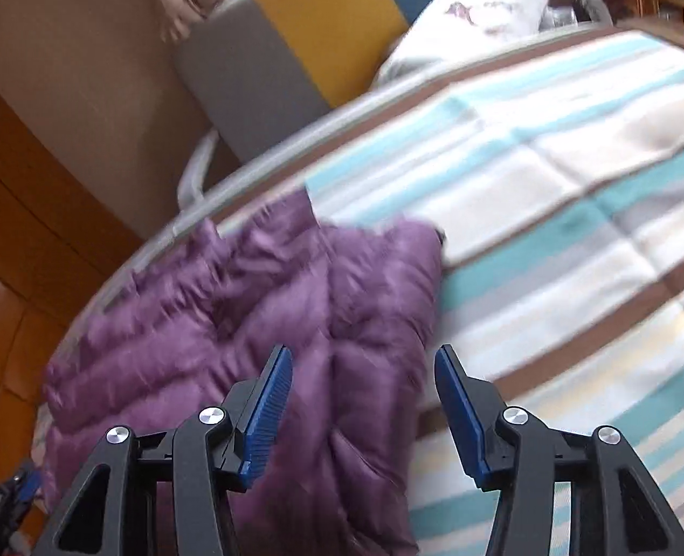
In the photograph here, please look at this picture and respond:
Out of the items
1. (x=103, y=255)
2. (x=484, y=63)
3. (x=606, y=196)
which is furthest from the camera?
(x=103, y=255)

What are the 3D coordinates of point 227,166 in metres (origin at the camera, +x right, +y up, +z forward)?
(-0.437, 0.417, 1.150)

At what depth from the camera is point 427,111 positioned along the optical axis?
0.325 m

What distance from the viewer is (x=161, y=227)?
1.685 meters

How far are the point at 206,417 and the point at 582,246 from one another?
0.206 m

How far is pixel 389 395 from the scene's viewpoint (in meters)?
0.136

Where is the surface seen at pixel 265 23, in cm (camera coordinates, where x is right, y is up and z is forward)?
(-27.0, 83.1, 83.1)

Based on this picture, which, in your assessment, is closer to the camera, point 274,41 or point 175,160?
point 274,41

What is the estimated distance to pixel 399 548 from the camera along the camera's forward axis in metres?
0.101

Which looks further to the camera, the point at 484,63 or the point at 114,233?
the point at 114,233

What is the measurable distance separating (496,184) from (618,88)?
0.664 feet

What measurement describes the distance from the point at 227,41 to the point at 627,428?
1.264 metres

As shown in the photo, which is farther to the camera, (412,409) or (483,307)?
(483,307)

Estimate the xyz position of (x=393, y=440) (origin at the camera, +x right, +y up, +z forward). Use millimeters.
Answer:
(21, -68, 126)

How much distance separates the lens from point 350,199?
0.989 ft

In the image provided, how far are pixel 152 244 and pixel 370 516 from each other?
58.4cm

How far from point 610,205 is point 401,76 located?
0.607 metres

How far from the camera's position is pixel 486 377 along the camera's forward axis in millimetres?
155

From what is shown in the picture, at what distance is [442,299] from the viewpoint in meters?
0.197

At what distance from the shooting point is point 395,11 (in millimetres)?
827

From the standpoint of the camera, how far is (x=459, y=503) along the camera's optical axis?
0.124 metres

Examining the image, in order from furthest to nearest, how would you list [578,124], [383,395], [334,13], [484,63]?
[334,13] > [484,63] > [578,124] > [383,395]

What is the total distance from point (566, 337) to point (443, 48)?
674mm
